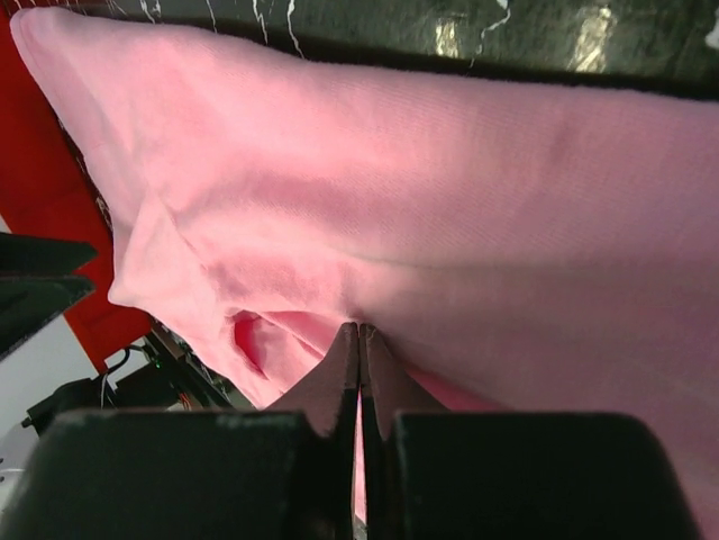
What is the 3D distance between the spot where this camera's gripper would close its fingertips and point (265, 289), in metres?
0.04

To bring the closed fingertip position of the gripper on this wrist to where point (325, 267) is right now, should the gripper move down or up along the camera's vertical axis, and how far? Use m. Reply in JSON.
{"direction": "up", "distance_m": 0.022}

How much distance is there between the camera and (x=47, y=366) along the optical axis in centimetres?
75.7

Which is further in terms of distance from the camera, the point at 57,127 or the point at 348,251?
the point at 57,127

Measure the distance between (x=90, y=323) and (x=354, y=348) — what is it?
488 millimetres

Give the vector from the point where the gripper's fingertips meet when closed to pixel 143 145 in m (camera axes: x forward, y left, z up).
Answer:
(0.035, 0.091, 0.074)

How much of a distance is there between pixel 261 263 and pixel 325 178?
0.05m

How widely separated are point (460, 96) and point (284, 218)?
0.07 meters

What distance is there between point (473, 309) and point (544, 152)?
0.04m

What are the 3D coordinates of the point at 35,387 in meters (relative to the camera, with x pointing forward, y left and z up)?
(0.754, 0.570, -0.195)

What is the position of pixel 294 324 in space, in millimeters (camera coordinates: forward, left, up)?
(159, 25, -18)

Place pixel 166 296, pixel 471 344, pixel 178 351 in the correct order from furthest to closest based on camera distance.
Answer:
1. pixel 178 351
2. pixel 166 296
3. pixel 471 344

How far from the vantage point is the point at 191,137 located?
156 mm

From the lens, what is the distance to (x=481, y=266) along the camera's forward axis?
0.09m

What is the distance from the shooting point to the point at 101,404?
1.618 feet

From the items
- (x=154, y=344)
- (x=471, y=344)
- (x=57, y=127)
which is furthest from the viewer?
(x=154, y=344)

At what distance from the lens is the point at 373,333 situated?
0.427 feet

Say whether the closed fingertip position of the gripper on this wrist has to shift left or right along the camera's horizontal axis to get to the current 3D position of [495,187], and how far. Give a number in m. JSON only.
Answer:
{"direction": "right", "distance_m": 0.026}

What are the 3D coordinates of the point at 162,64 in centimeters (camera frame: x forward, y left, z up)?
(14.6, 6.8, 7.1)

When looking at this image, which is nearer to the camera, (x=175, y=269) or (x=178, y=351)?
(x=175, y=269)

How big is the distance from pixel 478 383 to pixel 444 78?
0.07 meters

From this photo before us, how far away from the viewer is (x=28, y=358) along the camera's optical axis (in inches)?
28.85

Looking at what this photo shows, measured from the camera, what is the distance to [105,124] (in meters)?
0.24

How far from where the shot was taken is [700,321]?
6.9 centimetres

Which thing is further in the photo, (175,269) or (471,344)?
(175,269)

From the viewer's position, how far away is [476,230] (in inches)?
3.49

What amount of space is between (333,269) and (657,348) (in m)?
0.08
